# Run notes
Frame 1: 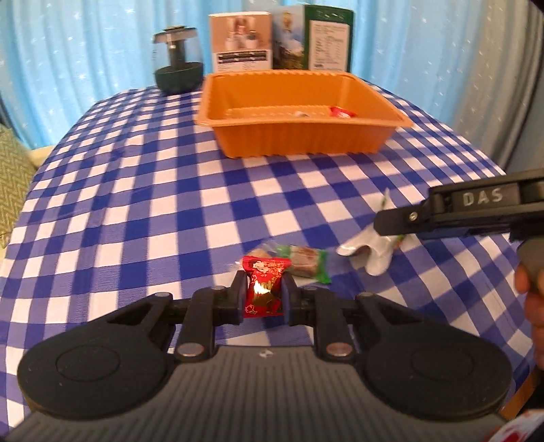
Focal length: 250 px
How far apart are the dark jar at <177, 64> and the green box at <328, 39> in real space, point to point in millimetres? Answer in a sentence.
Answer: It comes to 349 millimeters.
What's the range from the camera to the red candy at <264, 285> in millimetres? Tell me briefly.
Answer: Depth: 141 millimeters.
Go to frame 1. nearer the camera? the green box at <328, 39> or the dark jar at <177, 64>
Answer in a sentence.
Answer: The green box is nearer the lens.
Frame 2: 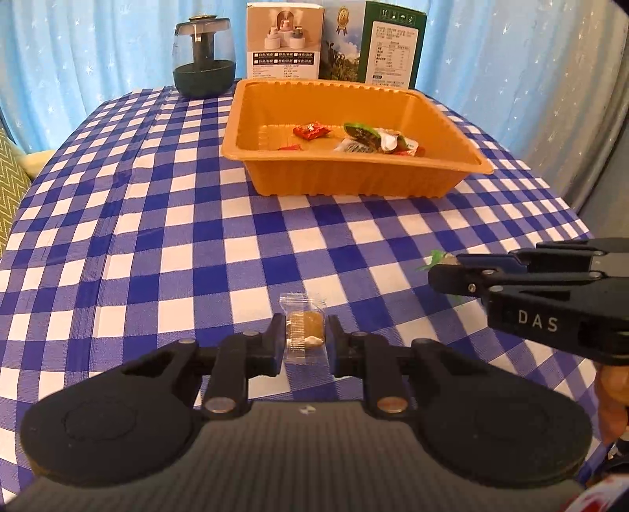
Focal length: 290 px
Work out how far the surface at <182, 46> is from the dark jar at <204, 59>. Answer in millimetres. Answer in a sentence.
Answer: It comes to 52 millimeters.
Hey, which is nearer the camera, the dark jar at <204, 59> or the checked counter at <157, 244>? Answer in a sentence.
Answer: That's the checked counter.
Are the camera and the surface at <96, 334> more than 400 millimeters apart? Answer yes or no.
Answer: No
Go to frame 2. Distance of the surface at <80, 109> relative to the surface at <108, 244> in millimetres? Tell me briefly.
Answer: Straight line: 924 millimeters.
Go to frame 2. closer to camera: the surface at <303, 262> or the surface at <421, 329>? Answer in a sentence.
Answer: The surface at <421, 329> is nearer.
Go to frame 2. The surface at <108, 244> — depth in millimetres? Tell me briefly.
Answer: 230 millimeters.
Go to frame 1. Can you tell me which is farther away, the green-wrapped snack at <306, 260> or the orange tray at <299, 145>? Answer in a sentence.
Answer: The orange tray lies farther out.
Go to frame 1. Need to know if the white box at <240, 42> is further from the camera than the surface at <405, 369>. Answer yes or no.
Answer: Yes
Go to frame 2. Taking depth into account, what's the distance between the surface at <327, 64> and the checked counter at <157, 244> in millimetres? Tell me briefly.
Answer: Around 483 millimeters.
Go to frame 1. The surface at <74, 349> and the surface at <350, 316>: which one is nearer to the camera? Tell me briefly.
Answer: Closer: the surface at <74, 349>
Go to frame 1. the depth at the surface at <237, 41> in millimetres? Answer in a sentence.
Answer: That's 455 millimeters.
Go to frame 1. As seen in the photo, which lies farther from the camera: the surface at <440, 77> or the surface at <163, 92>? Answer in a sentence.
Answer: The more distant is the surface at <440, 77>.
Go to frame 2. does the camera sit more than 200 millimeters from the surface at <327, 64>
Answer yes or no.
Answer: Yes
